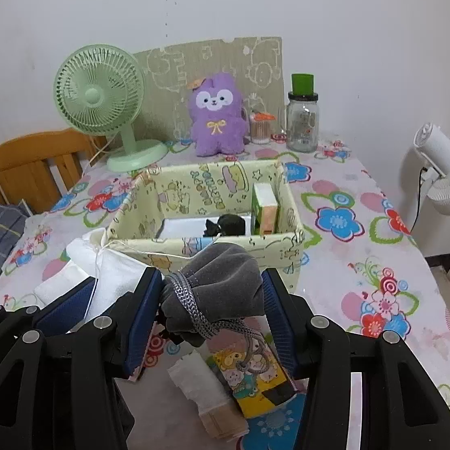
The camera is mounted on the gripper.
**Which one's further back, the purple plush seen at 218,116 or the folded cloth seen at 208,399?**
the purple plush

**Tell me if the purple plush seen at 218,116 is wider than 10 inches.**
no

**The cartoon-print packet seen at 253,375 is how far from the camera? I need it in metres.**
0.179 metres

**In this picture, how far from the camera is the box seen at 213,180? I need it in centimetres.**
34.6 centimetres

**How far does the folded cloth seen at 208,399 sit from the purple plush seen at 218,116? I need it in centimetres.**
54.9 centimetres

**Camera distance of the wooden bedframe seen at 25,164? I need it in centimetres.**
79.5 centimetres

